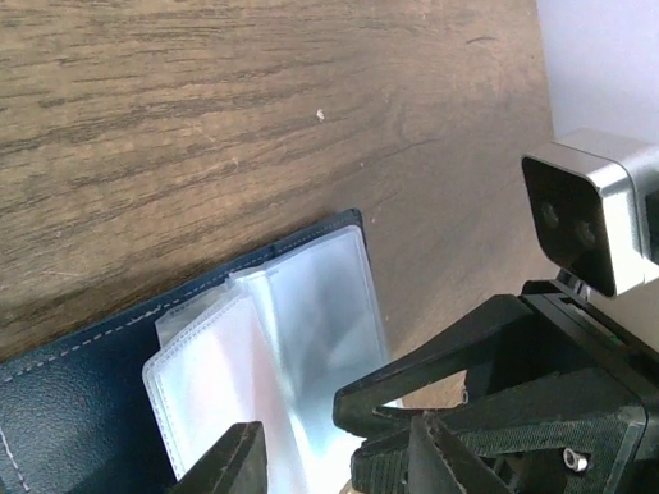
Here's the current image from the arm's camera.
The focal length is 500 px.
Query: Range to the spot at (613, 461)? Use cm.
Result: Around 13.3 centimeters
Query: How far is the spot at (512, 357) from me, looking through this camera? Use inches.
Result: Around 7.2 inches
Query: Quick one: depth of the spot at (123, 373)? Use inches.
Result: Around 5.3 inches
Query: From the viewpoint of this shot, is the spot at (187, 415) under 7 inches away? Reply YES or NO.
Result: YES
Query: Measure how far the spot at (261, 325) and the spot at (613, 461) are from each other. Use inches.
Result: Around 4.4 inches
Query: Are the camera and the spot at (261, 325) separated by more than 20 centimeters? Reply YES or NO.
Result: NO
